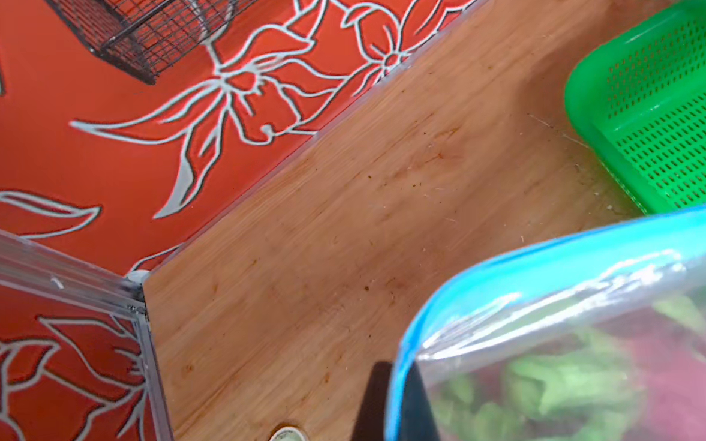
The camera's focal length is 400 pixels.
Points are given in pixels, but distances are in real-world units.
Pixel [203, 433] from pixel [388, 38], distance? 512 millimetres
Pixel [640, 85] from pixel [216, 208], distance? 560 millimetres
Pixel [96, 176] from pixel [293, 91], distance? 245 millimetres
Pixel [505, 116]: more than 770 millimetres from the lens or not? no
